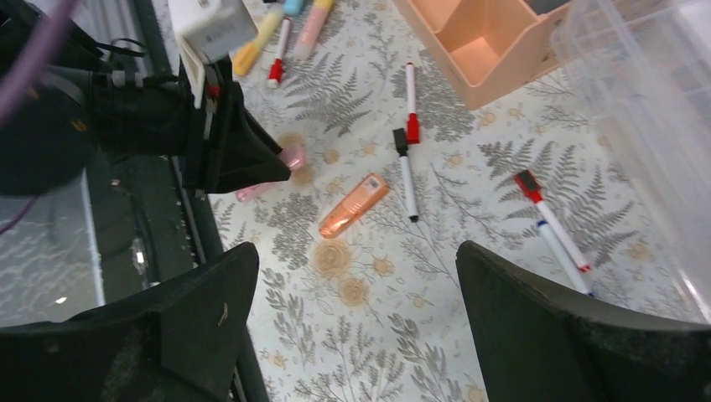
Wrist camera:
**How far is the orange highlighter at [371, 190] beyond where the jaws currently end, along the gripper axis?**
About 0.169 metres.

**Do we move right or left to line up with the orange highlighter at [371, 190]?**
Right!

